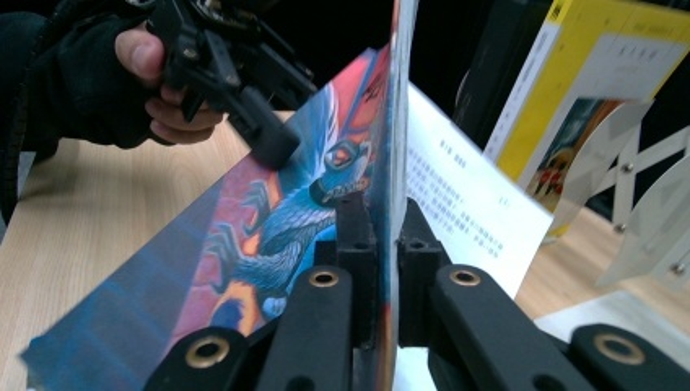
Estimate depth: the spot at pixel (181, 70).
The depth is 17.1 centimeters.
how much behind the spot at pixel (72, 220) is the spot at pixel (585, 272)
Looks like 5.8 centimeters.
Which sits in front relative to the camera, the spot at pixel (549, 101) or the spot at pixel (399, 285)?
The spot at pixel (399, 285) sits closer.
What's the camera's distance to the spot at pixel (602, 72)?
It's 26.6 centimeters away.
